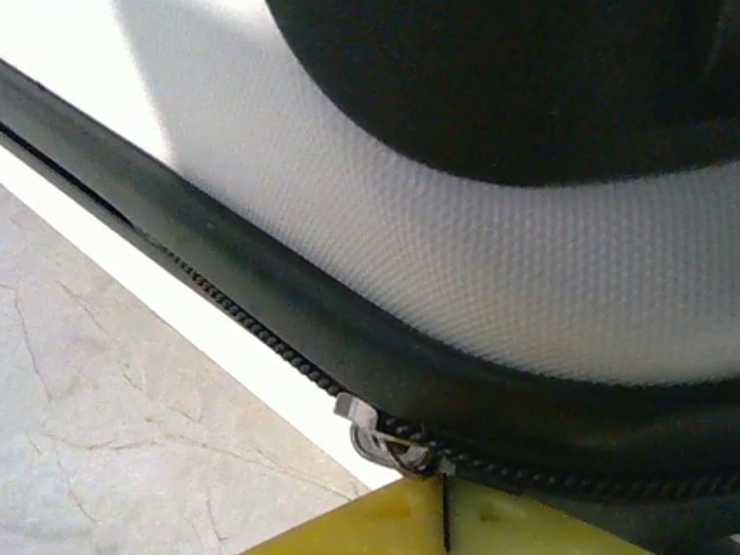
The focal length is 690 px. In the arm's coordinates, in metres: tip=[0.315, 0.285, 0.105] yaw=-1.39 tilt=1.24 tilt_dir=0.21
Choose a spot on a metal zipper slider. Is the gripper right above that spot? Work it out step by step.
Metal zipper slider: pixel (383, 442)
Where the gripper would land: (446, 514)
Error right in the picture ≈ -0.007 m
Error up in the picture ≈ 0.003 m
Picture right, in the arm's axes = (cos(yaw), sin(yaw)) = (cos(-1.39), sin(-1.39)) = (0.180, -0.984)
Picture up, in the arm's axes = (-sin(yaw), cos(yaw)) = (0.984, 0.180)
Move = error right · picture right + error up · picture up = -0.007 · (0.180, -0.984) + 0.003 · (0.984, 0.180) = (0.002, 0.007) m
New position = tip + move = (0.315, 0.285) + (0.002, 0.007) = (0.317, 0.292) m
Distance to move = √(0.002² + 0.007²) = 0.007 m
Lined up (within 0.02 m)? 0.007 < 0.02, so yes
